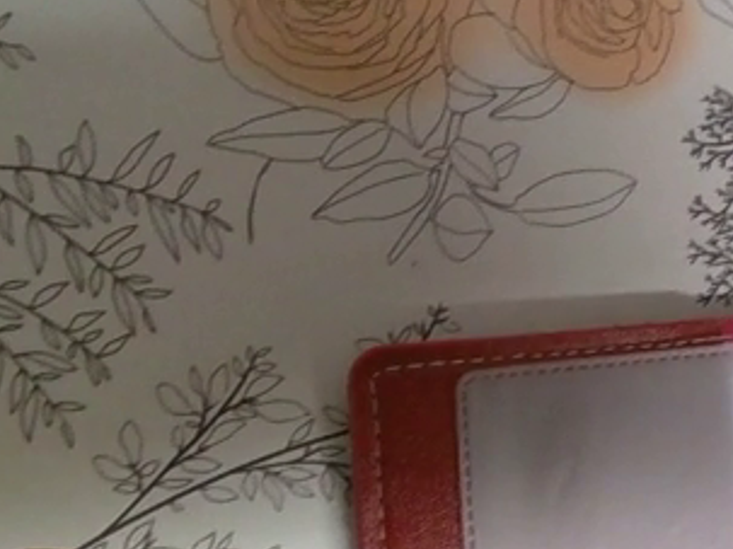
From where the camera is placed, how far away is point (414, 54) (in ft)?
0.462

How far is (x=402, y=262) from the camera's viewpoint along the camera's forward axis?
0.461 feet

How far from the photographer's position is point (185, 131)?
0.446ft

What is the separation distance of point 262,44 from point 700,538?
10.1 centimetres

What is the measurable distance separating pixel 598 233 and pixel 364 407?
4.6cm

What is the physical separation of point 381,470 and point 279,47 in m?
0.061

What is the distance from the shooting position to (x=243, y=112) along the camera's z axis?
13.7 cm

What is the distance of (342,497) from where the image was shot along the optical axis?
13.9 cm

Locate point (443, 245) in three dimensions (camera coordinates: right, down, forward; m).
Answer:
(0.012, -0.004, 0.141)

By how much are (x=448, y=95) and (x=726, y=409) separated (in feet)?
0.215

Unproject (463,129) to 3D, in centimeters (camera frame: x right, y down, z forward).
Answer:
(1.5, -2.2, 14.2)

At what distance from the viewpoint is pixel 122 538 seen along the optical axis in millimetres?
135

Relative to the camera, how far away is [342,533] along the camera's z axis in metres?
0.139

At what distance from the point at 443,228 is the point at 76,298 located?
0.051m

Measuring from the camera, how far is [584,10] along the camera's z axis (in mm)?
145

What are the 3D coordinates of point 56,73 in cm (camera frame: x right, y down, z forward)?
(-4.1, -2.7, 13.4)

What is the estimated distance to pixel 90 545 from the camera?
0.134m

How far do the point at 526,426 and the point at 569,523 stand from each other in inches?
0.65
